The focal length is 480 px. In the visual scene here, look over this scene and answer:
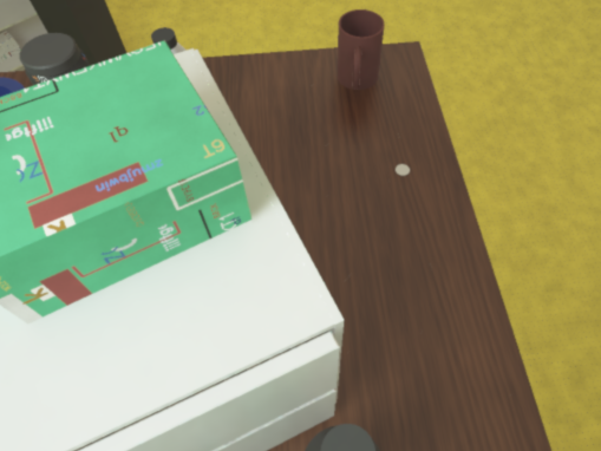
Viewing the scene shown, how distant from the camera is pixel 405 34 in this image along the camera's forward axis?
2276 mm

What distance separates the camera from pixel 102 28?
1.988m

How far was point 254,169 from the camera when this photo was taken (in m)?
0.365

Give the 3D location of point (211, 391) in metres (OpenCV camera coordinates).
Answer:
(-0.052, 0.098, 0.287)

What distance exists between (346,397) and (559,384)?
1.189m

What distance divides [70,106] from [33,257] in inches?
3.97

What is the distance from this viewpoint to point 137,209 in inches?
10.87

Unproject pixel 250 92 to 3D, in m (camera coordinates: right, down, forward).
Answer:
(-0.075, -0.203, 0.745)

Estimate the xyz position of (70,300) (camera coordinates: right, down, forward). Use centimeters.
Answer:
(-14.4, 4.7, 30.9)

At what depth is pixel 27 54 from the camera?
1.892ft

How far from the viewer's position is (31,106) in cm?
30.9

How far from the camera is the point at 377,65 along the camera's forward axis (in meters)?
0.715

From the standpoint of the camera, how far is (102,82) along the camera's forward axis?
1.047 ft

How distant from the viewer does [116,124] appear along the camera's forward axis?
29.8 cm

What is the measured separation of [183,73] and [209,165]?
81mm

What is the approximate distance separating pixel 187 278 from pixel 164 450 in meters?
0.109
